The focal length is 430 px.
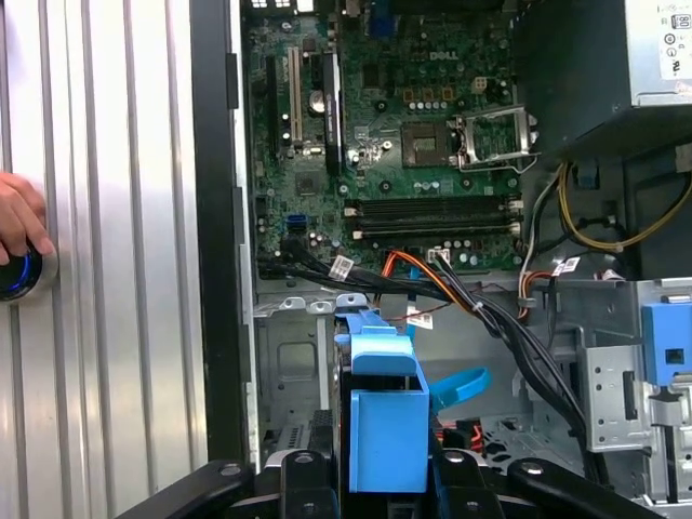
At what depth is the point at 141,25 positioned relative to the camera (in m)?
0.412

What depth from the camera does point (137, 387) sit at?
0.400 metres

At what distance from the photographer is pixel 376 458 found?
0.372ft

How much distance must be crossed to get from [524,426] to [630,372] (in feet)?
0.576

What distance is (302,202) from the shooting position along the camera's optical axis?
390mm

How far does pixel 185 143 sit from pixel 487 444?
388 millimetres

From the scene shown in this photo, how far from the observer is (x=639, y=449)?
249 millimetres

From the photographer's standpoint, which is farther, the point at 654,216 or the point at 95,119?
the point at 95,119

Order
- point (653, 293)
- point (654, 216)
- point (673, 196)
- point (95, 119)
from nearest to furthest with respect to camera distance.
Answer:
point (653, 293)
point (673, 196)
point (654, 216)
point (95, 119)

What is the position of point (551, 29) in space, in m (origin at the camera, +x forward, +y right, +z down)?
(0.342, 0.168, -0.189)

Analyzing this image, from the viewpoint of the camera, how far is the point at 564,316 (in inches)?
13.06

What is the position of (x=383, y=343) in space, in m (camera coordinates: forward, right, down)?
(0.126, 0.012, 0.023)

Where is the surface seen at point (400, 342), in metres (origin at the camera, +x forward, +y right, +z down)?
(0.127, 0.017, 0.023)

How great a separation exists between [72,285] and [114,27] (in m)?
0.252

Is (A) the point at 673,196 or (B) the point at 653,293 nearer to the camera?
(B) the point at 653,293

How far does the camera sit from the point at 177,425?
1.314 ft

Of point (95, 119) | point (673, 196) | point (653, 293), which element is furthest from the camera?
point (95, 119)

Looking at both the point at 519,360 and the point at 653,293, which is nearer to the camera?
the point at 653,293

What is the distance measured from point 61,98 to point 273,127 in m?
0.212

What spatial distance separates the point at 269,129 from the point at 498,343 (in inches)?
11.58

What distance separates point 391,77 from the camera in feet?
1.301

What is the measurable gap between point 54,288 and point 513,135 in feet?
1.482

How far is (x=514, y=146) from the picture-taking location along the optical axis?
1.276 ft
